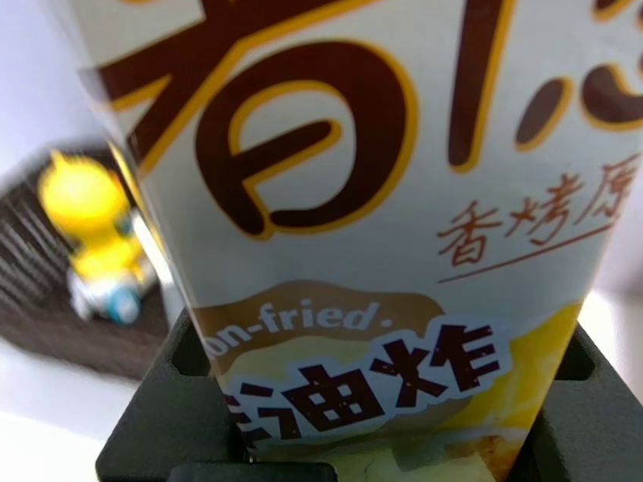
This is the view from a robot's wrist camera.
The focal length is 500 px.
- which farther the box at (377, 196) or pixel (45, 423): pixel (45, 423)
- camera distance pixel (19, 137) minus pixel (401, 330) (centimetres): 44.1
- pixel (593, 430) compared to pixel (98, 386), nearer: pixel (593, 430)
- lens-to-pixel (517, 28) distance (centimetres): 3.8
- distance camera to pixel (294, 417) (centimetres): 6.6
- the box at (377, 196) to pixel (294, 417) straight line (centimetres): 3.5
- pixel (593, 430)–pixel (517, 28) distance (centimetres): 5.8
